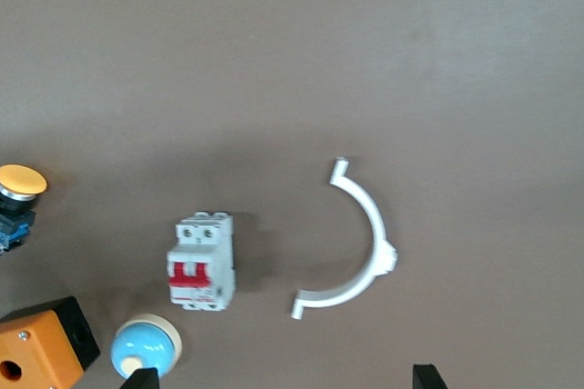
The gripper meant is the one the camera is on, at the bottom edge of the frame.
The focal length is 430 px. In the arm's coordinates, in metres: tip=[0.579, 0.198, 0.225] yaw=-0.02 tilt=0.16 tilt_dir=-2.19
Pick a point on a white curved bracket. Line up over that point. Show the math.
White curved bracket: pixel (382, 260)
Going straight down, the gripper lands at: (322, 220)
Gap right in the picture ≈ 0.053 m
Gap up in the picture ≈ -0.031 m
Picture right, in the arm's axes = (cos(yaw), sin(yaw)) = (cos(-0.02), sin(-0.02)) = (1.000, -0.020)
Picture up, in the arm's axes = (-sin(yaw), cos(yaw)) = (0.020, 1.000)
Move = gap right × picture right + gap up × picture up = 0.053 × (1.000, -0.020) + (-0.031) × (0.020, 1.000) = (0.052, -0.032) m
Target = tip + move = (0.579, 0.198) + (0.052, -0.032) = (0.631, 0.166) m
Length of the move = √(0.052² + (-0.032)²) = 0.061 m
Already lined up (within 0.02 m)? 0.061 ≥ 0.02, so no
